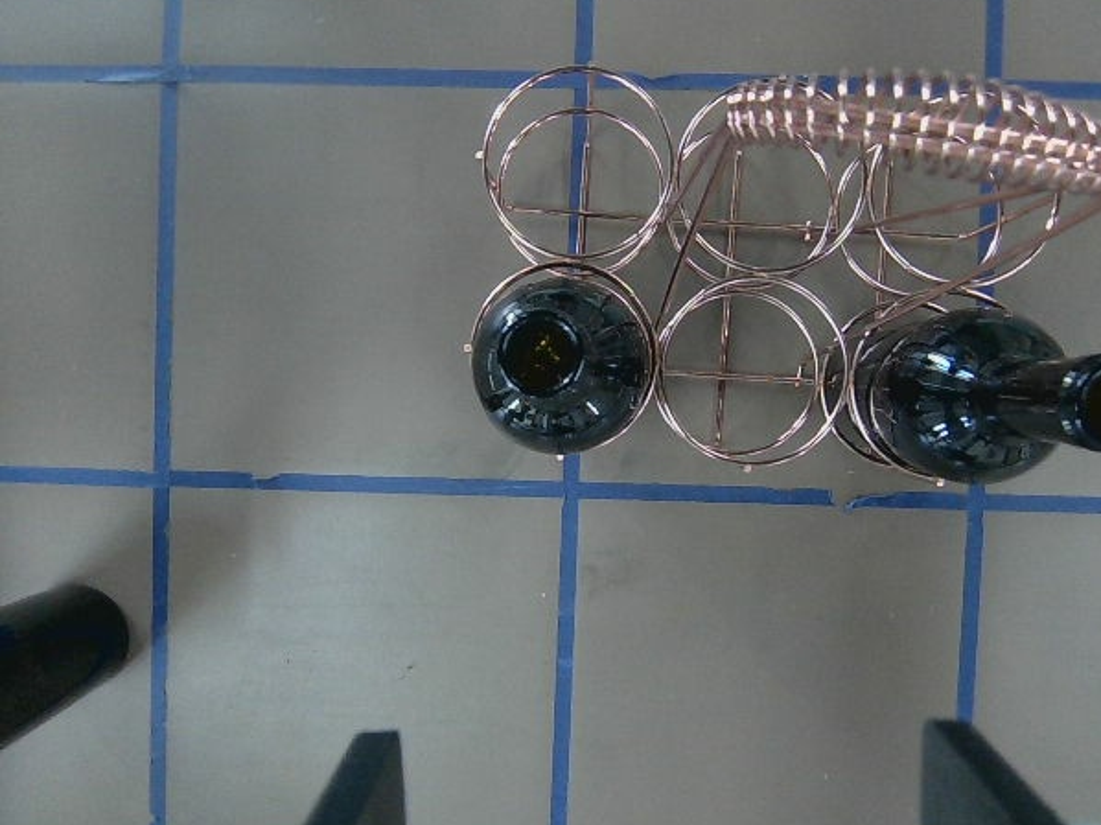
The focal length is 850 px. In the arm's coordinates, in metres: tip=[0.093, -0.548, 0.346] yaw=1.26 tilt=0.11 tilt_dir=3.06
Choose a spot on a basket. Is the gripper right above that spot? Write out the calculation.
Basket: pixel (921, 124)
Going straight down, the gripper lands at: (631, 536)
Gap right in the image ≈ 0.057 m
Gap up in the image ≈ 0.120 m
Image right, in the arm's axes = (cos(yaw), sin(yaw)) = (cos(1.26), sin(1.26)) = (0.306, 0.952)
Image up, in the arm's axes = (-sin(yaw), cos(yaw)) = (-0.952, 0.306)
Move = gap right * image right + gap up * image up = 0.057 * (0.306, 0.952) + 0.120 * (-0.952, 0.306) = (-0.097, 0.091) m
New position = tip + move = (0.093, -0.548) + (-0.097, 0.091) = (-0.004, -0.457) m
Length of the move = sqrt((-0.097)^2 + 0.091^2) = 0.133 m
Lined up (within 0.02 m)? 0.133 >= 0.02, so no
